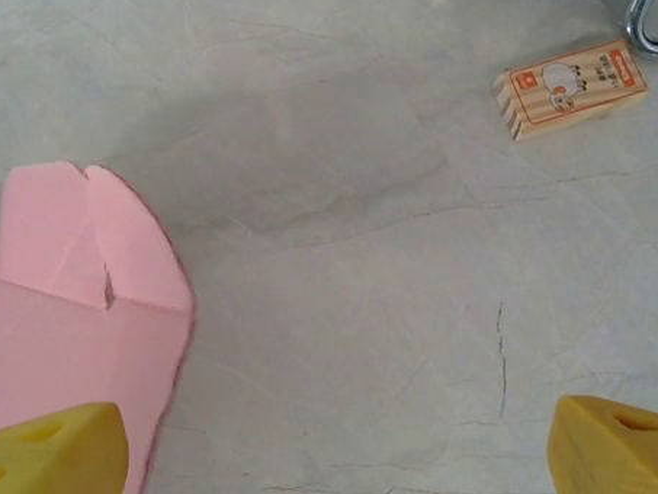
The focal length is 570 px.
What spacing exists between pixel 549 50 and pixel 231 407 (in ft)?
0.710

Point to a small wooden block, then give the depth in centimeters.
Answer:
[570,87], 24.6 centimeters

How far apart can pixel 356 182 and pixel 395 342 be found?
71mm

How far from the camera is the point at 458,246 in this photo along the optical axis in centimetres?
24.7

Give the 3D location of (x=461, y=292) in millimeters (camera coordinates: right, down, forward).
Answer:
(56, 19, 243)

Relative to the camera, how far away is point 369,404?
0.771 feet

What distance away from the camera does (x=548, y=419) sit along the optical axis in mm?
233

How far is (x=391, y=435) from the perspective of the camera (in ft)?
0.763

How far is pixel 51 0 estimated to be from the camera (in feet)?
0.903

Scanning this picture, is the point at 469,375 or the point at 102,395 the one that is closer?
the point at 102,395

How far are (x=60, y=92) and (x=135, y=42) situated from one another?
43 millimetres

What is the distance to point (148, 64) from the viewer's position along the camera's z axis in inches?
10.51

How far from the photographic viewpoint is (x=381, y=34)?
0.880 feet

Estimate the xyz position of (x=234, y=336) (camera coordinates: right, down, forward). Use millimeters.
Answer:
(-39, 37, 241)

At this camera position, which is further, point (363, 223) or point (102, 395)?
point (363, 223)

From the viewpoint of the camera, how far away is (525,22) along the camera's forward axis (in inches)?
10.56

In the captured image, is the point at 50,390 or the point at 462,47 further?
the point at 462,47

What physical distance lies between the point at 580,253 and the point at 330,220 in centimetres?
10.9
